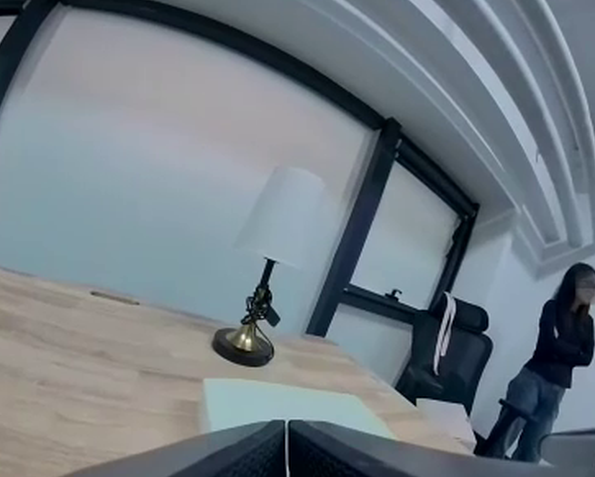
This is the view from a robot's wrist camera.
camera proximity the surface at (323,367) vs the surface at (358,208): the surface at (323,367)
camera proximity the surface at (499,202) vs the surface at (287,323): the surface at (287,323)
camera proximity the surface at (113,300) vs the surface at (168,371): the surface at (168,371)
